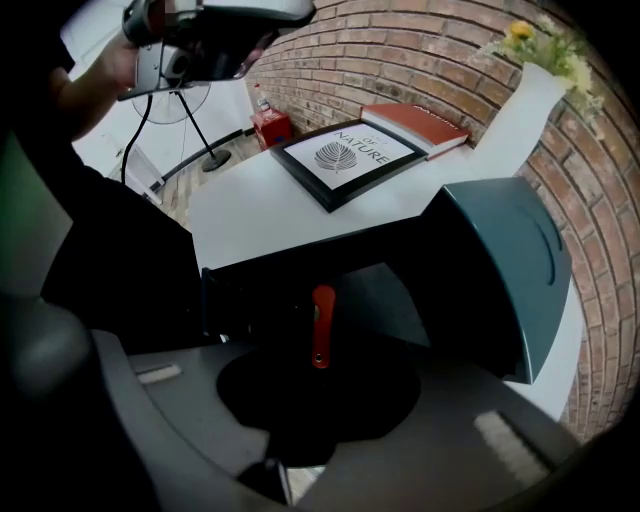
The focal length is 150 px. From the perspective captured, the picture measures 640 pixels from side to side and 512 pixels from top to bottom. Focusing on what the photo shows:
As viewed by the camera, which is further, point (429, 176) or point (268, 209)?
point (429, 176)

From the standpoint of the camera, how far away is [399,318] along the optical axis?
0.147 m

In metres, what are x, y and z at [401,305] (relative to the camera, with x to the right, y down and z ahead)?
(0.085, 0.057, 0.151)

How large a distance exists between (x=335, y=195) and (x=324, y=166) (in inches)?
2.22

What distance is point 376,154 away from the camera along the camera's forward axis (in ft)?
0.623

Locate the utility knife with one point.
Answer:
(322, 326)

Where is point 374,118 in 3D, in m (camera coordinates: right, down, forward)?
(0.095, -0.257, 0.222)

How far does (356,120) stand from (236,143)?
2.328 metres

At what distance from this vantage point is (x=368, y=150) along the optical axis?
0.637 ft

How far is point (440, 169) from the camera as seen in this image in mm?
193

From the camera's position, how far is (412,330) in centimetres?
14.1

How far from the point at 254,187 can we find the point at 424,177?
238 millimetres

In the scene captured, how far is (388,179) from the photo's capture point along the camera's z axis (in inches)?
7.00

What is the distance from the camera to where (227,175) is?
0.195m

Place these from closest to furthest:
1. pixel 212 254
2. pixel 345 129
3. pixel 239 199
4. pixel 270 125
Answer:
pixel 212 254 → pixel 239 199 → pixel 345 129 → pixel 270 125

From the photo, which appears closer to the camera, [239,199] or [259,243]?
[259,243]

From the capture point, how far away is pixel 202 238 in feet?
0.499
